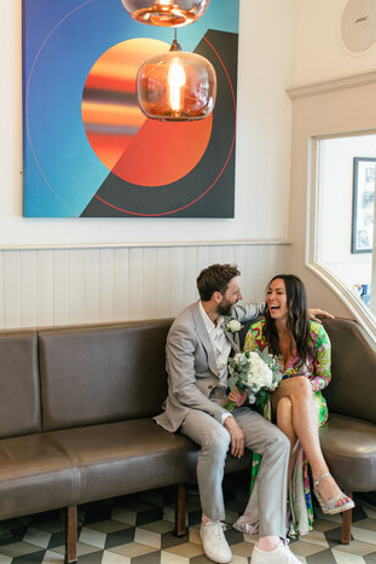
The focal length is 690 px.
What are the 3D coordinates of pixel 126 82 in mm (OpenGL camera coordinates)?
(-341, 1102, -3815)

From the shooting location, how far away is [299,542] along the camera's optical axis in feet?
10.7

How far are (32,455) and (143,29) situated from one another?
2348mm

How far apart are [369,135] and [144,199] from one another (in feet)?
4.39

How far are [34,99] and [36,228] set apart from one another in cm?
67

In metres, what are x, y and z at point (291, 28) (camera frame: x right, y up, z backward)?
(0.67, 1.63, -4.42)

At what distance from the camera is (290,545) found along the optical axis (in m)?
3.23

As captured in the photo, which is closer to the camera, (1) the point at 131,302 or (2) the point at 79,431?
(2) the point at 79,431

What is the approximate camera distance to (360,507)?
12.0ft

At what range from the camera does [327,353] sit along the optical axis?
3597 millimetres

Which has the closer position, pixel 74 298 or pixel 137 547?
pixel 137 547

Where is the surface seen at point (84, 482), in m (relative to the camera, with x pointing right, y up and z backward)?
(-0.44, -0.86, -2.99)

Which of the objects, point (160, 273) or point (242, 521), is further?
point (160, 273)

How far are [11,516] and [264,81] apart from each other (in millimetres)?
2933

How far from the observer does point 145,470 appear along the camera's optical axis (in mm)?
3131

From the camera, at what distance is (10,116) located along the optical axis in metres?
3.57

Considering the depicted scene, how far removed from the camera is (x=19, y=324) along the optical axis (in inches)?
146

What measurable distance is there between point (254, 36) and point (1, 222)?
1.96 metres

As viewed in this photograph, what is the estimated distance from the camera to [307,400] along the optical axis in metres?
3.32

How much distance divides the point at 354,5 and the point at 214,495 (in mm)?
2796

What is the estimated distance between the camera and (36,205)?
3.64 m
